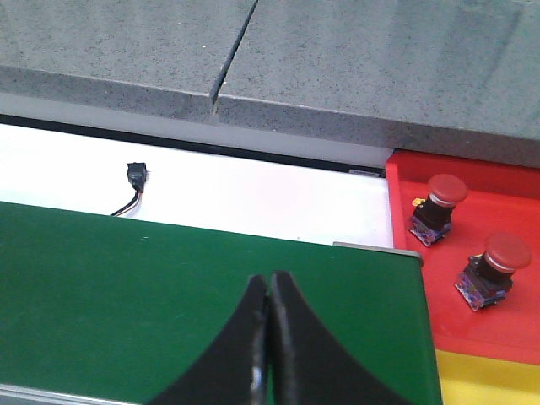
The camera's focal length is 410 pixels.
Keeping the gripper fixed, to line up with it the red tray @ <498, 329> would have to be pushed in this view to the left.
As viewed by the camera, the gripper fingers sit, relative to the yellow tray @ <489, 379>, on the left.
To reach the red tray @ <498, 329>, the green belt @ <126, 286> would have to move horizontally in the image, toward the right.
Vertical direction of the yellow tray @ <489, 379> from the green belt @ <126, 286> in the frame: down
